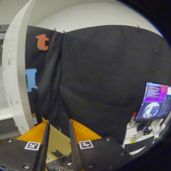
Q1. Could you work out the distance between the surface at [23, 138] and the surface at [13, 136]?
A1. 62.3cm

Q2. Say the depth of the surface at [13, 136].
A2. 31.8cm

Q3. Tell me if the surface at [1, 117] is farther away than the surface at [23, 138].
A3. Yes

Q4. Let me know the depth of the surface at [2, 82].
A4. 44.5cm

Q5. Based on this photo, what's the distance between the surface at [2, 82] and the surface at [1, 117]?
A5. 37.2cm

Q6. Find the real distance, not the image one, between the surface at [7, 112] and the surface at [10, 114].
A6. 5.0cm

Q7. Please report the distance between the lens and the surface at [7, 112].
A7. 36.1cm

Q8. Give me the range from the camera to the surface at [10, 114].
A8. 35.1cm

